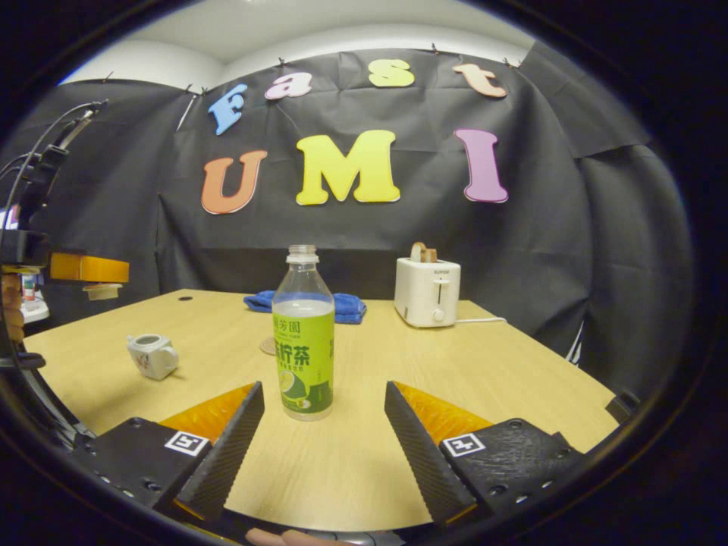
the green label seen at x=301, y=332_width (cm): 5.6
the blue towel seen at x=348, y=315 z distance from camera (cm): 57.4
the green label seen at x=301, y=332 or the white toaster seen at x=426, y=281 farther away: white toaster
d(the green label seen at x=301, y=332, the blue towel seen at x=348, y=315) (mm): 367
